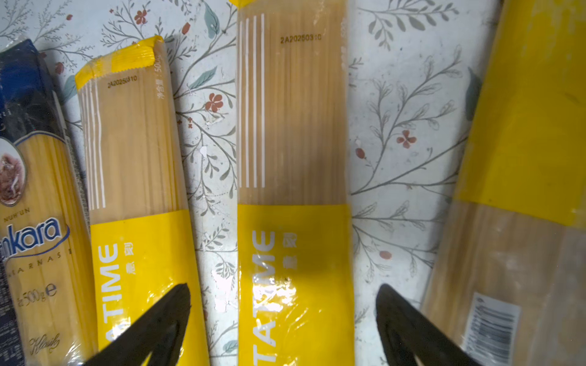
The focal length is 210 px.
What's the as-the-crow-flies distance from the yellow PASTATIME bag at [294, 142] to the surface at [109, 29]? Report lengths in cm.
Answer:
About 21.0 cm
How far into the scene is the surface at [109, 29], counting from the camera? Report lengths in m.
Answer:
About 0.192 m
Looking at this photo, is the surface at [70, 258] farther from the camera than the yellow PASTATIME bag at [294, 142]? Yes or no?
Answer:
Yes
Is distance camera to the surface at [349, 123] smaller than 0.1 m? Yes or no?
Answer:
No
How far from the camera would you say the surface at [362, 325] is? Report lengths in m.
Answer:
About 0.150 m
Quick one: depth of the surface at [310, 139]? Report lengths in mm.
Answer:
About 134 mm
